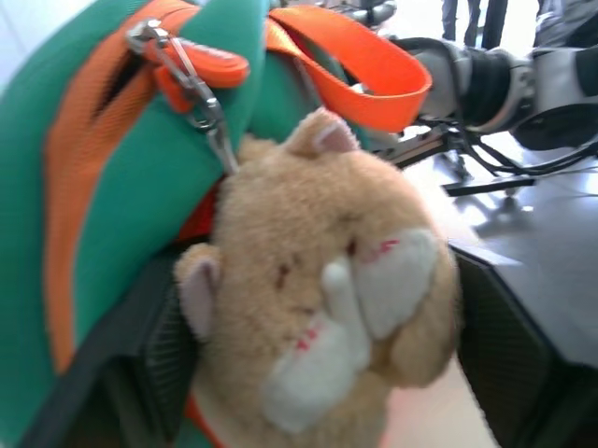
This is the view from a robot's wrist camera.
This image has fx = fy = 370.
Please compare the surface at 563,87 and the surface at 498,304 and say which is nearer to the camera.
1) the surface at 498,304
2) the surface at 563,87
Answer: 1
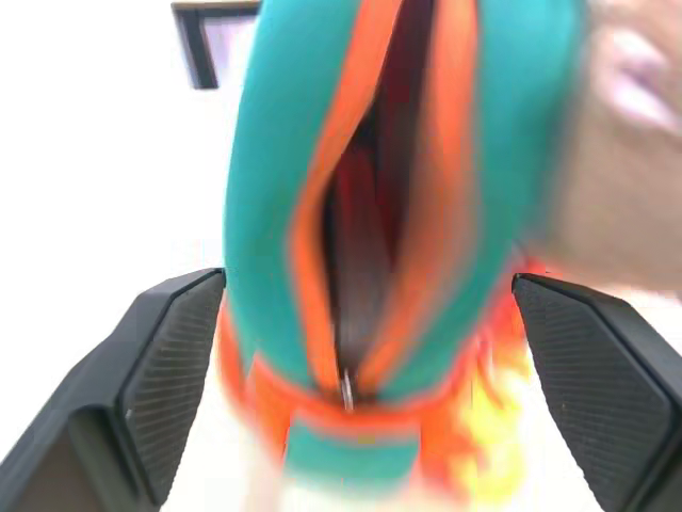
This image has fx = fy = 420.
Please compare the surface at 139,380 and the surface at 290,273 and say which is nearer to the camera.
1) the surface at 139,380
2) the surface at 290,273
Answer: 1
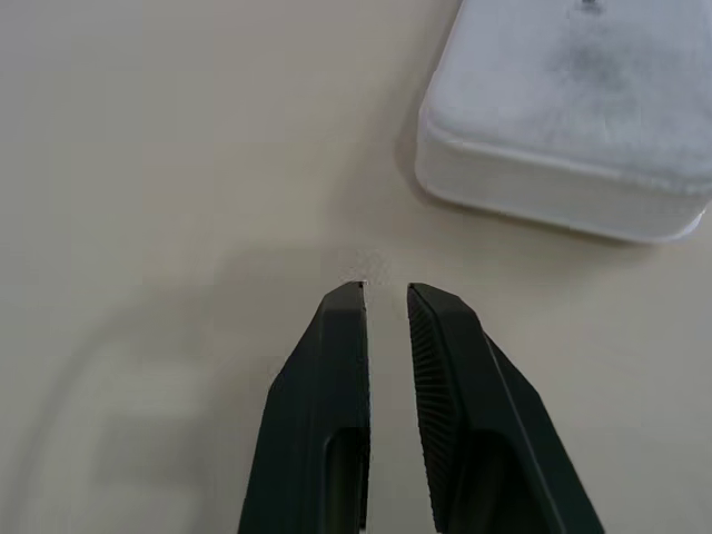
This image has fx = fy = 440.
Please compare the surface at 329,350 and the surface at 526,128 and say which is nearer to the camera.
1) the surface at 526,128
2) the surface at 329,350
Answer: 2
